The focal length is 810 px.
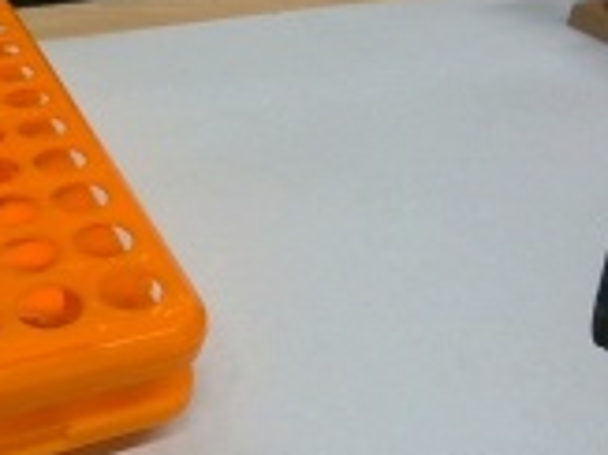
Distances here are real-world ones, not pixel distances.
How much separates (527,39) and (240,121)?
0.723 feet

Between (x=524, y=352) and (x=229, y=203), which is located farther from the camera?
(x=229, y=203)

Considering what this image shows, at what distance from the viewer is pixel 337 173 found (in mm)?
373

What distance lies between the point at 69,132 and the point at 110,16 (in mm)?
277

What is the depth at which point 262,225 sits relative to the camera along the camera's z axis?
0.33m

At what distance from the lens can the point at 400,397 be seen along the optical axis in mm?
272

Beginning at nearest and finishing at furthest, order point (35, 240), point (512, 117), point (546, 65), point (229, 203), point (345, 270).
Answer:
point (35, 240), point (345, 270), point (229, 203), point (512, 117), point (546, 65)

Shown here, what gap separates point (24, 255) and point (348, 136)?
0.21m

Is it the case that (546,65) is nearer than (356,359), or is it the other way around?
(356,359)

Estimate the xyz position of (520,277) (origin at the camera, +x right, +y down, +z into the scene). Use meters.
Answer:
(0.078, 0.018, 0.333)

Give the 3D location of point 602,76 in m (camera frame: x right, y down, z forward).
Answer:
(0.164, -0.087, 0.497)

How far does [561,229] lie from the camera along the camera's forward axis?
364mm

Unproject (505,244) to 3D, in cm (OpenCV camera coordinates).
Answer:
(7.7, 0.6, 34.9)

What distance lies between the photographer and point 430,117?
43.0 cm

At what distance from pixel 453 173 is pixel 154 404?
0.21 metres

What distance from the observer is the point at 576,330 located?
313 mm

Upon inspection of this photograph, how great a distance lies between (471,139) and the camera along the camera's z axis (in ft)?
1.36

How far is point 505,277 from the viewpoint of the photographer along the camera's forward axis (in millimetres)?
331

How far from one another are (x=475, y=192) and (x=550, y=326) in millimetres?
82

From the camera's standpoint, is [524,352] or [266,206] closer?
[524,352]

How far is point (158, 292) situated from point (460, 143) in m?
0.23

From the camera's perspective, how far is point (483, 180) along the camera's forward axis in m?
0.39

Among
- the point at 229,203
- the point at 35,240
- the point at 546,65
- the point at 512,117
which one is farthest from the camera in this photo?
the point at 546,65
